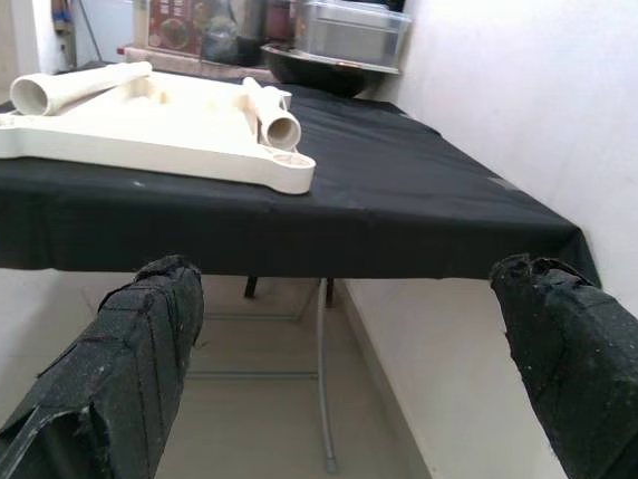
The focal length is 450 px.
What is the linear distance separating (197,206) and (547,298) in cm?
44.9

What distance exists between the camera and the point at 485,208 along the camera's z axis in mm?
627

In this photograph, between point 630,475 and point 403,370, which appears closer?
point 630,475

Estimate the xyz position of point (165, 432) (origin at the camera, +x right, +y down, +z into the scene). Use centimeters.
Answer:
(-2.7, 3.5, 8.2)

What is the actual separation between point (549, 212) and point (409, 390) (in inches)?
23.61

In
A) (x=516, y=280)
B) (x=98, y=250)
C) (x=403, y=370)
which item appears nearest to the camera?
(x=516, y=280)

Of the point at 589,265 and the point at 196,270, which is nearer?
the point at 196,270

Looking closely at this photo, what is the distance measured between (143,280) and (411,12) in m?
1.312

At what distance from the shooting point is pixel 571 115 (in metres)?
0.674

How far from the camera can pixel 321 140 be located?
0.795 metres

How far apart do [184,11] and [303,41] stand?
1.642 ft

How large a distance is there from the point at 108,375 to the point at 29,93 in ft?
1.989

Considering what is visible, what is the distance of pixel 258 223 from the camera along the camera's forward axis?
51.5 centimetres

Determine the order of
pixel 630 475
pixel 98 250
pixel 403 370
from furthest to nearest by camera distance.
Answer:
pixel 403 370, pixel 98 250, pixel 630 475

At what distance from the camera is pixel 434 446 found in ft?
3.200

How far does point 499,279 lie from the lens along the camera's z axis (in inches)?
4.06

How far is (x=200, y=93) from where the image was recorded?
3.018 ft

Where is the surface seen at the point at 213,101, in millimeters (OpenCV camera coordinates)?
(-196, -257, 831)

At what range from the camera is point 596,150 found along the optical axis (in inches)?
24.85

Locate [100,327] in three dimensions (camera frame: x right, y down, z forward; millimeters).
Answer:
(-35, 14, 73)

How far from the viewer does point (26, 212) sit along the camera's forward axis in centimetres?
46.1

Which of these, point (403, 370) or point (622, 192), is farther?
point (403, 370)
